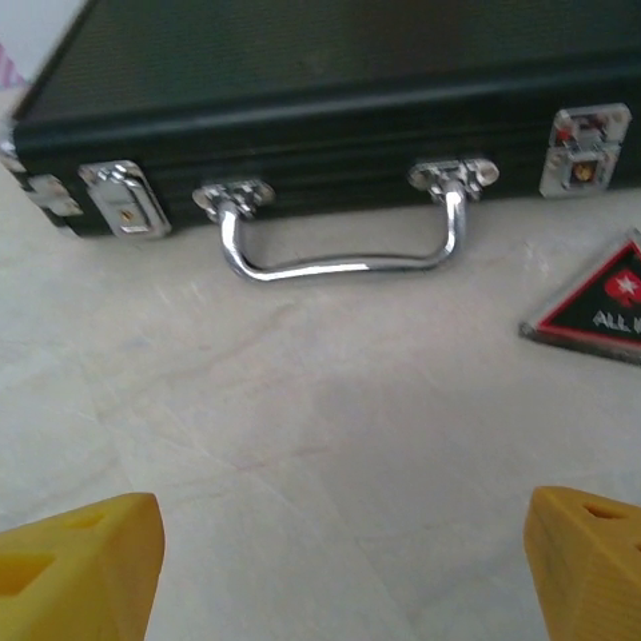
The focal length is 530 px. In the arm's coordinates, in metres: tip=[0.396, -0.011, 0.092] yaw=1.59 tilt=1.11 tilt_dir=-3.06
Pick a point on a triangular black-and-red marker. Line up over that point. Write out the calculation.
Triangular black-and-red marker: at (628, 314)
Going straight down, the gripper lands at: (377, 601)
Error right in the picture ≈ 0.099 m
Error up in the picture ≈ 0.091 m
Picture right, in the arm's axes = (cos(yaw), sin(yaw)) = (cos(1.59), sin(1.59)) = (-0.019, 1.000)
Picture up, in the arm's axes = (-sin(yaw), cos(yaw)) = (-1.000, -0.019)
Move = error right · picture right + error up · picture up = 0.099 · (-0.019, 1.000) + 0.091 · (-1.000, -0.019) = (-0.093, 0.097) m
Target = tip + move = (0.396, -0.011) + (-0.093, 0.097) = (0.303, 0.086) m
Length of the move = √((-0.093)² + 0.097²) = 0.134 m
Lined up already (within 0.02 m)? 0.134 ≥ 0.02, so no
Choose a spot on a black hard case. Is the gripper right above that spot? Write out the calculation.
Black hard case: at (355, 82)
Going straight down, the gripper lands at: (377, 601)
Error right in the picture ≈ 0.005 m (measured in the arm's xy plane; from this camera angle, the point appears left of the landing spot)
Error up in the picture ≈ 0.166 m
Picture right, in the arm's axes = (cos(yaw), sin(yaw)) = (cos(1.59), sin(1.59)) = (-0.019, 1.000)
Picture up, in the arm's axes = (-sin(yaw), cos(yaw)) = (-1.000, -0.019)
Move = error right · picture right + error up · picture up = 0.005 · (-0.019, 1.000) + 0.166 · (-1.000, -0.019) = (-0.166, 0.002) m
Target = tip + move = (0.396, -0.011) + (-0.166, 0.002) = (0.230, -0.009) m
Length of the move = √((-0.166)² + 0.002²) = 0.166 m
Lined up (within 0.02 m)? 0.166 ≥ 0.02, so no
